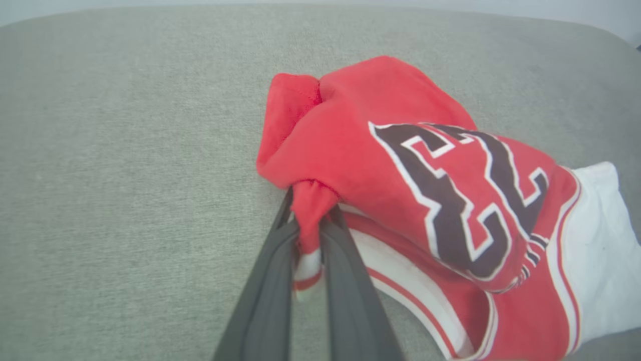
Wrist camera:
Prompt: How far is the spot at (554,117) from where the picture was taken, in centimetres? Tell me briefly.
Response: The distance from the camera to the spot at (554,117) is 25.8 centimetres.

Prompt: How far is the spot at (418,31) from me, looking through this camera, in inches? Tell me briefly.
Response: The distance between the lens and the spot at (418,31) is 12.3 inches.

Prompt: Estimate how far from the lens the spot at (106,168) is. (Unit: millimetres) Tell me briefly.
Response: The range from the camera to the spot at (106,168) is 181 millimetres.

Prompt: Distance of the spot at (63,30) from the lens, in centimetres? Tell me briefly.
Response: The camera is separated from the spot at (63,30) by 26.7 centimetres.

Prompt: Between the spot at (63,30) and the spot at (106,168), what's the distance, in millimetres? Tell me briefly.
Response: The real-world distance between the spot at (63,30) and the spot at (106,168) is approximately 232 millimetres.

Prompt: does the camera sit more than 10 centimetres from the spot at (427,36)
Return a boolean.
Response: True

